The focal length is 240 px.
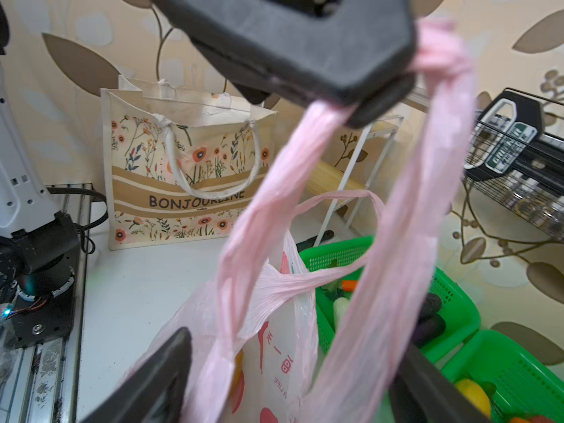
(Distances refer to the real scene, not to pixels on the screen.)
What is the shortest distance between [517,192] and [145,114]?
58.8cm

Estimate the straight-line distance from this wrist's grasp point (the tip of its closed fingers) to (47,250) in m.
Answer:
0.420

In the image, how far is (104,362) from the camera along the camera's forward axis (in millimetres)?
365

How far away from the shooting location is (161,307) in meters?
0.448

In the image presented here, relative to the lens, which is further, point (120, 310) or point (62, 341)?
point (120, 310)

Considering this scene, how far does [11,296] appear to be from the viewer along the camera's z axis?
14.46 inches

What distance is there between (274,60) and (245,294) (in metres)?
0.053

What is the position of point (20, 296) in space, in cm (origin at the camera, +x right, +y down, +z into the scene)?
(-40.6, 12.3, 38.0)

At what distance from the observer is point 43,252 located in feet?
1.129

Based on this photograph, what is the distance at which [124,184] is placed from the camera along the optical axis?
453 millimetres

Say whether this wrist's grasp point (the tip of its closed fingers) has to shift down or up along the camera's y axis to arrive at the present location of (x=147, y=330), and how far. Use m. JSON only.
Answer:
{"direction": "down", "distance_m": 0.141}

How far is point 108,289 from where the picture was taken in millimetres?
451

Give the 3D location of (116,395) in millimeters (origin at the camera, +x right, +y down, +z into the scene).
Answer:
(-42, 44, 63)

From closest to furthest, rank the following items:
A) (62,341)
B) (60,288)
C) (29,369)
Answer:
1. (29,369)
2. (62,341)
3. (60,288)

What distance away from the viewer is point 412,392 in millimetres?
61

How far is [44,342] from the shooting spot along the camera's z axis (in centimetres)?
36.4

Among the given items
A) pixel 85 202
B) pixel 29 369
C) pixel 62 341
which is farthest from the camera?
pixel 85 202

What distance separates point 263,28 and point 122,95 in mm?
454

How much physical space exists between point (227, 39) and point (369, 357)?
0.279ft

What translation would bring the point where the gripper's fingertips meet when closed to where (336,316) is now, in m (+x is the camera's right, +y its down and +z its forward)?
(0.109, 0.147, 0.382)

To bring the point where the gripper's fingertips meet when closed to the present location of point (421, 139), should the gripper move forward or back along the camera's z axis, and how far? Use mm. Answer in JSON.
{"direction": "back", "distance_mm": 46}

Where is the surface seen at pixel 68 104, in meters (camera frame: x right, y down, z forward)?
(-0.478, -0.225, 0.534)

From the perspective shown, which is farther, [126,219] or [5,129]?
[126,219]

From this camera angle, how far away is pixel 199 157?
0.438 m

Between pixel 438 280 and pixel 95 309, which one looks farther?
pixel 438 280

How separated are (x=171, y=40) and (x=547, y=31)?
0.759 metres

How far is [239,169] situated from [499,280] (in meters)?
0.612
